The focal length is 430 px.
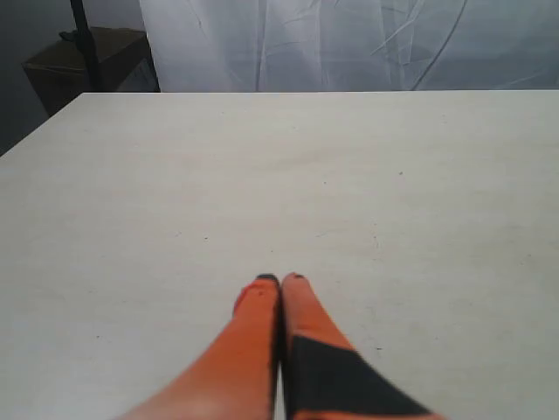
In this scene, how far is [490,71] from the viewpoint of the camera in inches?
29.99

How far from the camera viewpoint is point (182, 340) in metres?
0.312

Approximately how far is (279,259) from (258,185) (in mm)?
118

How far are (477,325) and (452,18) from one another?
0.581m

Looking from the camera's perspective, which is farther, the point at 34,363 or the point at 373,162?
the point at 373,162

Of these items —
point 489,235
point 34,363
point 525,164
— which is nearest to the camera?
point 34,363

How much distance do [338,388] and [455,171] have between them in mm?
448

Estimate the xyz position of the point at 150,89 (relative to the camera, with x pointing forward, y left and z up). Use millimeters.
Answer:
(1001, 295, 233)

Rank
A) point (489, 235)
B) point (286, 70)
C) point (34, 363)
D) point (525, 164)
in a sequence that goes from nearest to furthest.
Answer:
point (34, 363)
point (489, 235)
point (525, 164)
point (286, 70)

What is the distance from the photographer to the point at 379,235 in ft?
1.290

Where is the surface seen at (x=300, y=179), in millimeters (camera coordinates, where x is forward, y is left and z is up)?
(476, -25, 12)

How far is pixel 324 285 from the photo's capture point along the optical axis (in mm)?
347

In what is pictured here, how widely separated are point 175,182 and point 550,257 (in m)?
0.369

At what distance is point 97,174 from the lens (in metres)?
0.509

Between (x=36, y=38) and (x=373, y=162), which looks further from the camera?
(x=36, y=38)

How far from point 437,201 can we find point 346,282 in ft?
0.478

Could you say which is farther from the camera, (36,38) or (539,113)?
(36,38)

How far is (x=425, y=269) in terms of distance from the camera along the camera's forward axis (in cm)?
35.7

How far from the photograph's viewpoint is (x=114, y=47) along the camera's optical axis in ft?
2.957

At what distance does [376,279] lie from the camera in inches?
13.77

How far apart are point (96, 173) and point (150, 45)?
374 millimetres

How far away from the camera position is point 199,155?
0.534 metres

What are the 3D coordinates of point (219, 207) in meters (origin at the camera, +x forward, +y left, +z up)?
(0.441, 0.060, -0.018)
